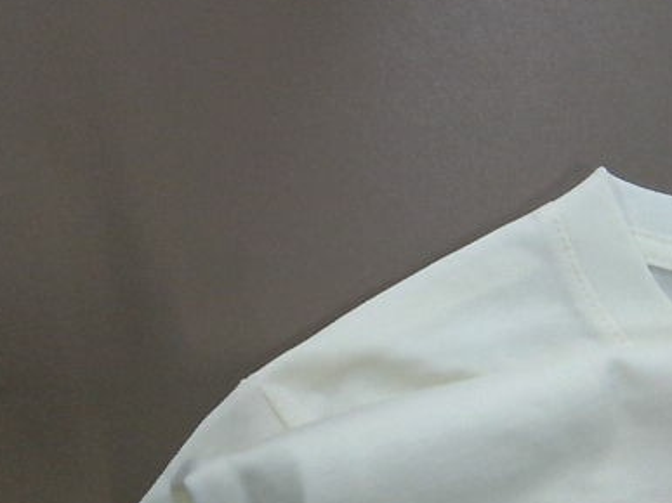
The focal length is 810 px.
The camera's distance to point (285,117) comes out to 26.7 cm.
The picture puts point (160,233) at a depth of 25.2 cm.
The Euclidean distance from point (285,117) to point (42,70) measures 8.3 cm.
